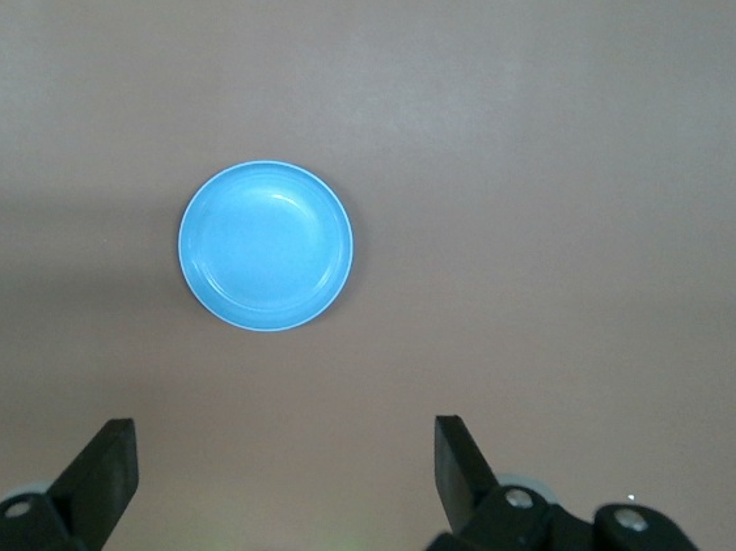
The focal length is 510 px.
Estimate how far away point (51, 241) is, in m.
0.590
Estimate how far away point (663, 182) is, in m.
0.593
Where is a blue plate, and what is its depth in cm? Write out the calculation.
Location: (266, 229)
Endpoints: (178, 246), (352, 246)
Size in pixels = 352 - 178 = 174 px
True size: about 19.7 cm
Distance from the camera = focal length * true size / size in pixels = 510 * 19.7 / 174 = 57.7 cm
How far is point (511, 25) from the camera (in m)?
0.558
